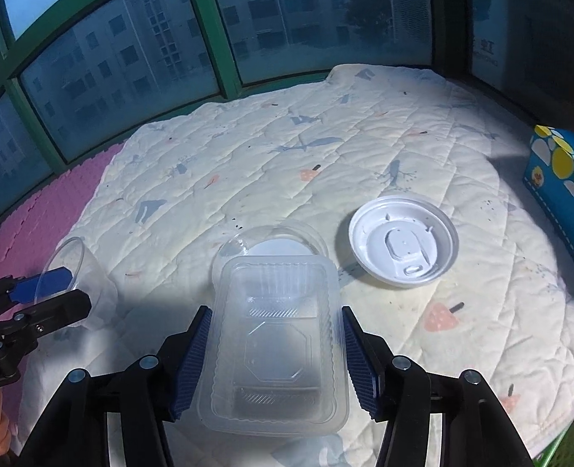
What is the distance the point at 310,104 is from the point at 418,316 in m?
0.416

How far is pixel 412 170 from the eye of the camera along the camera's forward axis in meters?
0.276

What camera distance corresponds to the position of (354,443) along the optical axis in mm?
118

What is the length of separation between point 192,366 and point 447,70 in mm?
844

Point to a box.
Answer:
[571, 218]

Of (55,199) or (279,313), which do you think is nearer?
(279,313)

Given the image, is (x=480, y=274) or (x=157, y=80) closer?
(x=480, y=274)

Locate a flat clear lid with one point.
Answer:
(272, 247)

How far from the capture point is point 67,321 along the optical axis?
0.105 metres

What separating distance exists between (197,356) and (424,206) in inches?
8.74

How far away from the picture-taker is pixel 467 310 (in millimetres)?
159

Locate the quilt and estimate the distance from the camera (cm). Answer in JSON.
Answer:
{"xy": [314, 142], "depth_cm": 34.6}

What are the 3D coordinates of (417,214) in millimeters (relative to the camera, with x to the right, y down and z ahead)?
(124, -19, 224)

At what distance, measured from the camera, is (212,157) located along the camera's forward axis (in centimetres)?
37.3

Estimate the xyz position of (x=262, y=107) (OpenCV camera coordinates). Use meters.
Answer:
(-0.047, -0.256, 0.479)

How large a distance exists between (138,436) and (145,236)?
11.22 inches

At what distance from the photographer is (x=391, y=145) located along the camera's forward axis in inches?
12.42

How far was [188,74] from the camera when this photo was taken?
52.4cm

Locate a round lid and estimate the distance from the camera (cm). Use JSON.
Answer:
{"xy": [403, 242], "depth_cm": 20.7}

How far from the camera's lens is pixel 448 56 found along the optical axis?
495 mm
